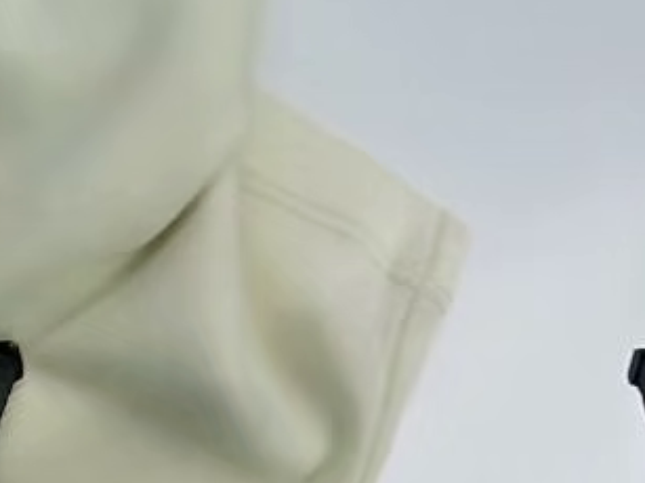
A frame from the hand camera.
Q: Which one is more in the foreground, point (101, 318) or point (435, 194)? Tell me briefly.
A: Pretty sure it's point (101, 318).
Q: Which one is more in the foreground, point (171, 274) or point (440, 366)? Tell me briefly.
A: Pretty sure it's point (171, 274).
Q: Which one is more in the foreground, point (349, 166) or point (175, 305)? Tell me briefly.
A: Pretty sure it's point (175, 305).
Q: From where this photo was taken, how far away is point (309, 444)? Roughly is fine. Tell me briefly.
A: 11 cm or so.
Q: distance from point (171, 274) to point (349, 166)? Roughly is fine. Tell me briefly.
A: Around 4 cm.
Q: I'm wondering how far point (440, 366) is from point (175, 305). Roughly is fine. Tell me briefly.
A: I get 5 cm.
